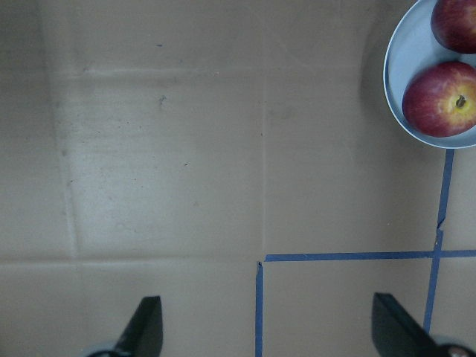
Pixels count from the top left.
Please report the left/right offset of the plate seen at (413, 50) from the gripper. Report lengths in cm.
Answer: right: 18.6 cm
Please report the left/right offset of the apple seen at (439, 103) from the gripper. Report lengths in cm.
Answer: right: 18.9 cm
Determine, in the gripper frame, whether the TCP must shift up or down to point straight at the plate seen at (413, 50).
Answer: up
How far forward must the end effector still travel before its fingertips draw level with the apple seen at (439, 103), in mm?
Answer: ~198 mm
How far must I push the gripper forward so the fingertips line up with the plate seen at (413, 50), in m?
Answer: ~0.248 m
